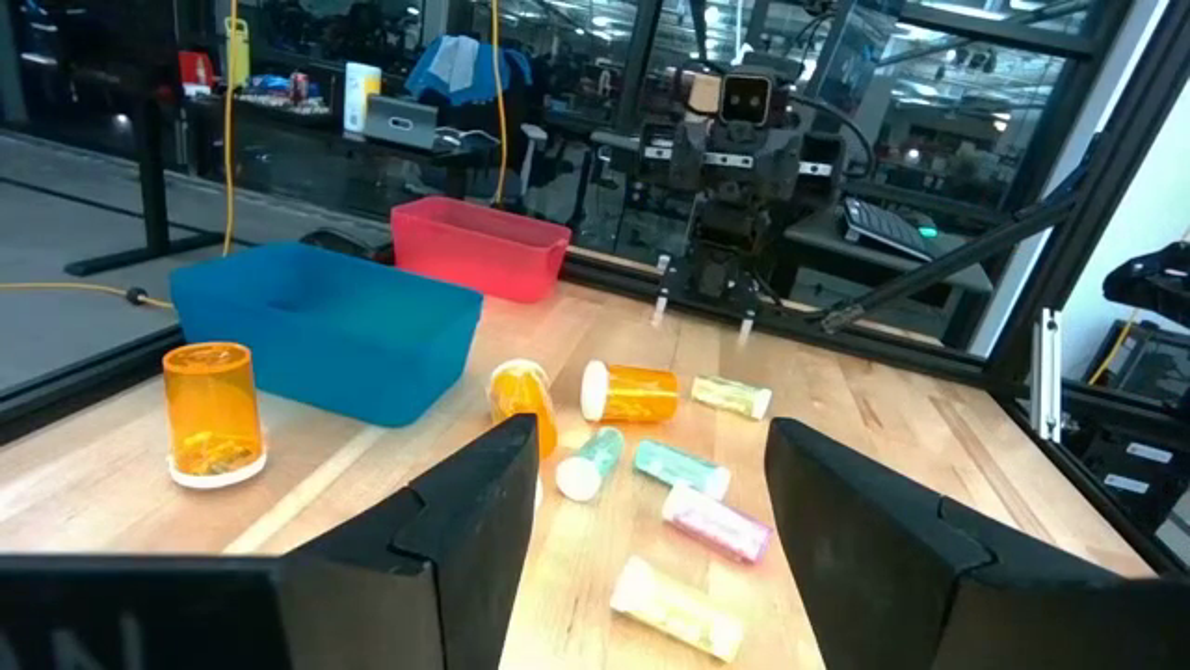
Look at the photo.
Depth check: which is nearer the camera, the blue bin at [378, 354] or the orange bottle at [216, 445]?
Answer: The orange bottle is closer.
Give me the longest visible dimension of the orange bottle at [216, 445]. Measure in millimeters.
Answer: Best guess, 77 millimeters.
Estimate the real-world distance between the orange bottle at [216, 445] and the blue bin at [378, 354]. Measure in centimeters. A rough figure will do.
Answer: Around 10 centimeters, point to point.
